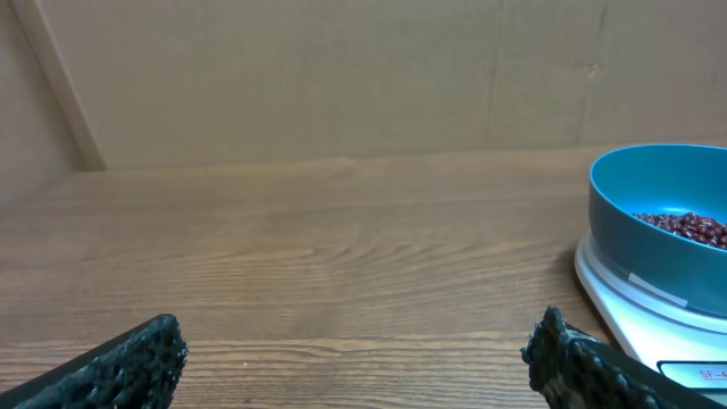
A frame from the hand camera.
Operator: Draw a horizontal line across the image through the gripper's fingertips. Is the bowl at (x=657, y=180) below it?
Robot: no
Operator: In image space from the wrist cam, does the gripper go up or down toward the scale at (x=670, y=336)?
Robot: down
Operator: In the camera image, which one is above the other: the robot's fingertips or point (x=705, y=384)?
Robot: the robot's fingertips
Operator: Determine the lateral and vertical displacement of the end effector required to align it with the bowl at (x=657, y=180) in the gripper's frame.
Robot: 26.8 centimeters to the right, 5.4 centimeters down
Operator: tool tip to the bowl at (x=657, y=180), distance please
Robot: 36.5 centimeters
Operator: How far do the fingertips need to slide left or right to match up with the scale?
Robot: 20.9 centimeters to the right
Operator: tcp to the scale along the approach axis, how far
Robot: 11.5 centimeters
